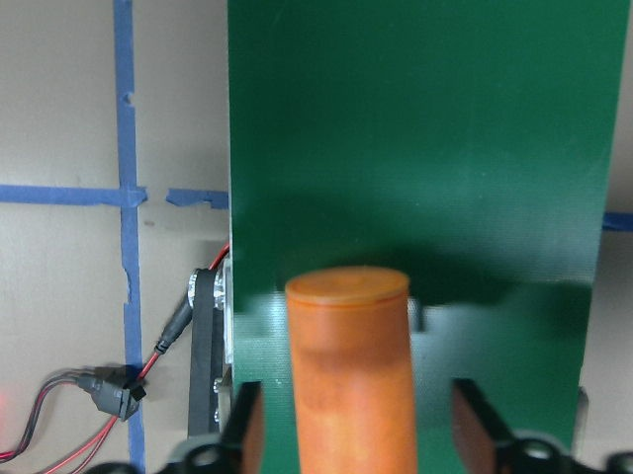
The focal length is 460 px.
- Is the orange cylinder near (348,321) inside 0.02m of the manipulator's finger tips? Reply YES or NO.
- NO.
